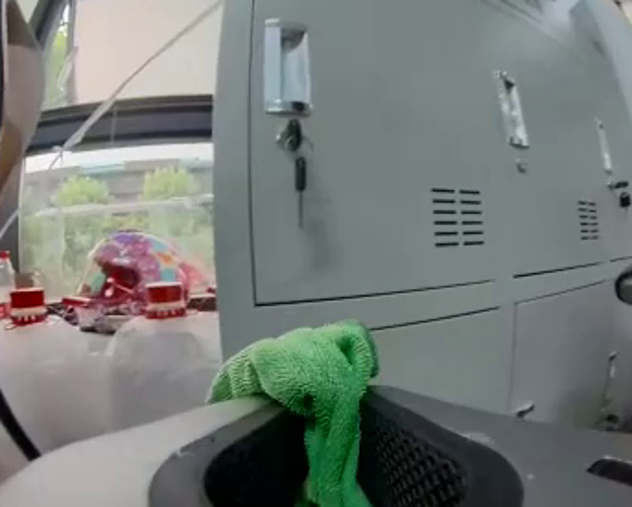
How far away does the spot at column 207, row 78 sit from the point where this was shot?
[A] 597 mm
[B] 966 mm
[B]

Camera distance of the spot at column 562, row 378?
[A] 148 mm
[B] 69 mm
[C] 317 mm
[D] 32 mm
[C]

I'm trying to tell which is farther from the camera, the spot at column 255, row 231 or the spot at column 537, row 391.
[A] the spot at column 537, row 391
[B] the spot at column 255, row 231
[A]

Is the spot at column 339, row 295 nearer than 400 mm to the camera or not?
[A] Yes
[B] No
[A]

Report the depth value at the spot at column 229, row 218.
[A] 53 mm
[B] 213 mm
[C] 84 mm
[D] 134 mm
[B]

Tell me how far into the scene the spot at column 533, row 82 sits, measured from the camera.
[A] 103 mm
[B] 319 mm
[C] 181 mm
[B]

In the actual world, the spot at column 537, row 391 is how far from the spot at column 207, row 78?
[A] 2389 mm
[B] 1340 mm
[B]

How distant is the spot at column 339, row 295 from the spot at column 533, row 82?
[A] 441 mm
[B] 228 mm
[A]

